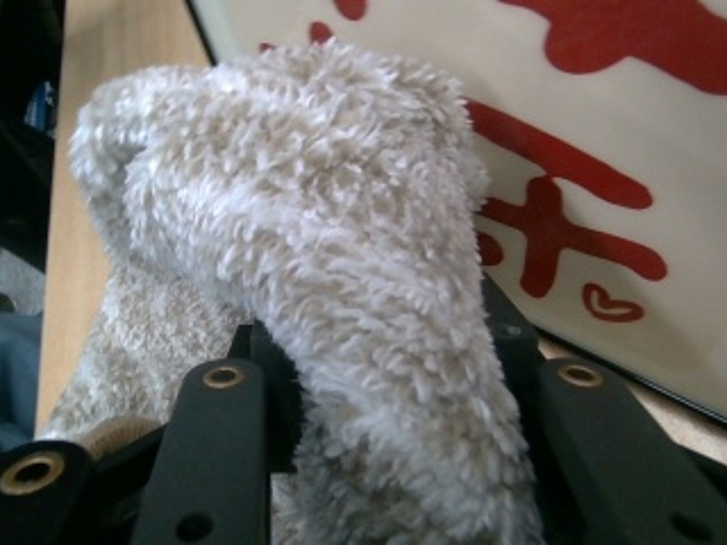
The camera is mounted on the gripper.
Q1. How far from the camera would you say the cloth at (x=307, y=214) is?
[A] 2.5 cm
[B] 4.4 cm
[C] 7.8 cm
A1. C

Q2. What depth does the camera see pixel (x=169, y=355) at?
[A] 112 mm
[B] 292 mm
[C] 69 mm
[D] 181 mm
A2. A

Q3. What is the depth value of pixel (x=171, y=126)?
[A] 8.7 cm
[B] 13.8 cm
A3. A

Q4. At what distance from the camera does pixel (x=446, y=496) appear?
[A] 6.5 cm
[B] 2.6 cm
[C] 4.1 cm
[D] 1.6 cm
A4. A

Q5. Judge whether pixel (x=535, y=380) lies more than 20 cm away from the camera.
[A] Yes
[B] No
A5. B

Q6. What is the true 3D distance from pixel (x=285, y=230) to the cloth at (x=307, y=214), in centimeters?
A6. 0.4 cm

